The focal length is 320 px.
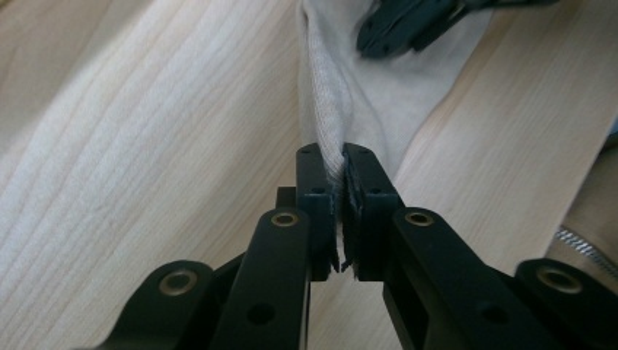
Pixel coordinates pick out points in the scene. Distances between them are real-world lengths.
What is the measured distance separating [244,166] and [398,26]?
89mm

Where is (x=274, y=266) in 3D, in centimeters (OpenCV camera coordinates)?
(-0.7, 1.8, 6.2)

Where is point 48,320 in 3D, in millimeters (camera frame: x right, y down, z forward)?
(-105, 58, 127)

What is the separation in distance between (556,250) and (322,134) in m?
0.157

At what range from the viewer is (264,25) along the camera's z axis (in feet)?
0.500

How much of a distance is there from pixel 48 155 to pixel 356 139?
0.131 metres

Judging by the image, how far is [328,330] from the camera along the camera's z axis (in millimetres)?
144

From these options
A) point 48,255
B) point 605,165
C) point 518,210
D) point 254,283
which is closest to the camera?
point 254,283

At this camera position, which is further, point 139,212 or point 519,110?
point 519,110

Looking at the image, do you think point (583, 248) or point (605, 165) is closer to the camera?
point (583, 248)

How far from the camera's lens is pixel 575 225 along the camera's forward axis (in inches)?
7.03

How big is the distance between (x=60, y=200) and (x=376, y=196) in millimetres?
132

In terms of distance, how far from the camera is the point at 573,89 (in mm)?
177

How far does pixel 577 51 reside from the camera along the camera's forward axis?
17.9 centimetres

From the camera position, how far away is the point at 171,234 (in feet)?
0.450

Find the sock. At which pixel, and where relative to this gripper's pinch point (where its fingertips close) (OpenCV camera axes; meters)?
[328,94], offset (-0.003, -0.031, 0.002)

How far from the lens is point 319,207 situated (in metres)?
0.083

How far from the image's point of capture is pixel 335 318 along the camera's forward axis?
0.145 meters
